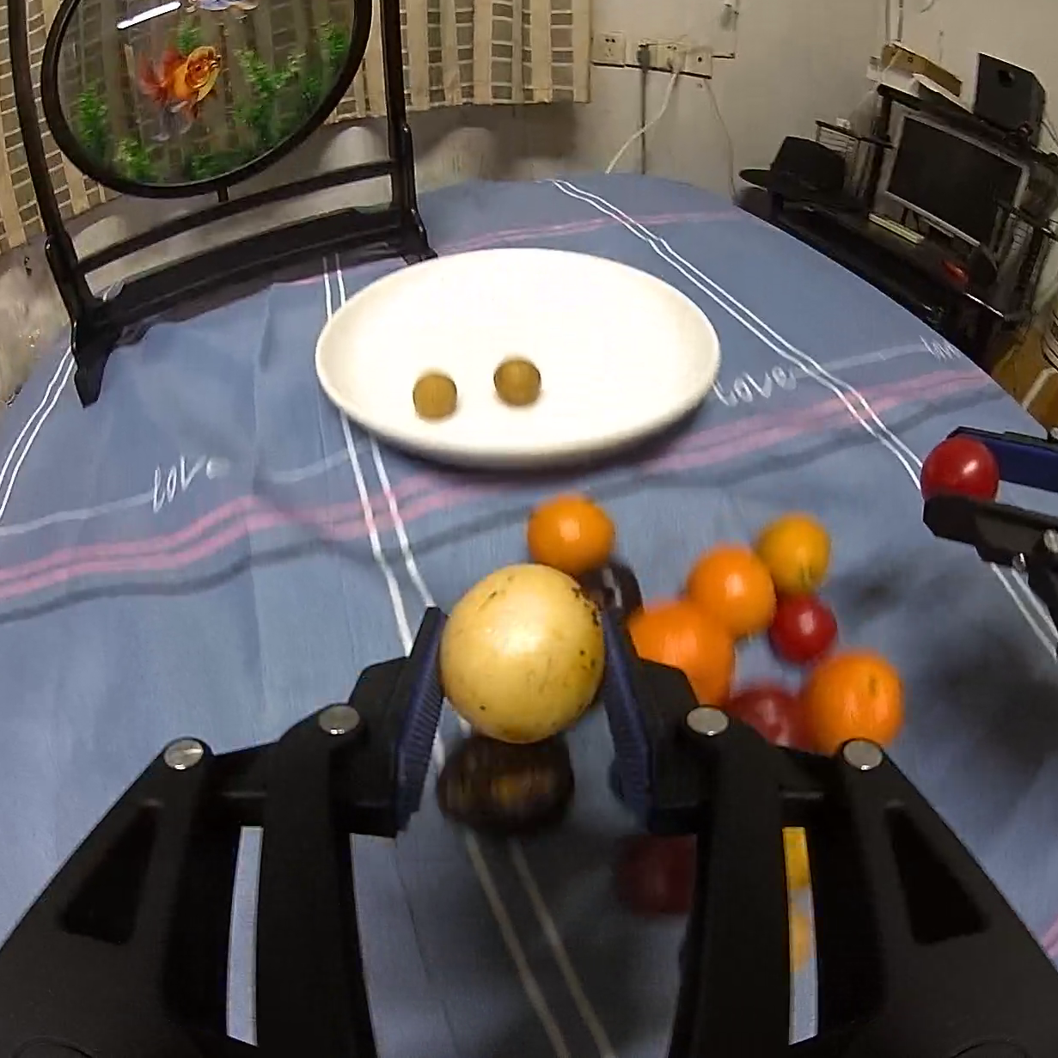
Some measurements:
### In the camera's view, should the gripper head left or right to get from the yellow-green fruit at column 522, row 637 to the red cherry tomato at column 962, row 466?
Right.

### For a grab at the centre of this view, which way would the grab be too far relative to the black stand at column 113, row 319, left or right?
Right.

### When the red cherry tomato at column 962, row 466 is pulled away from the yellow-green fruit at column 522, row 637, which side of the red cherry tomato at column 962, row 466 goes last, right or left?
Left.

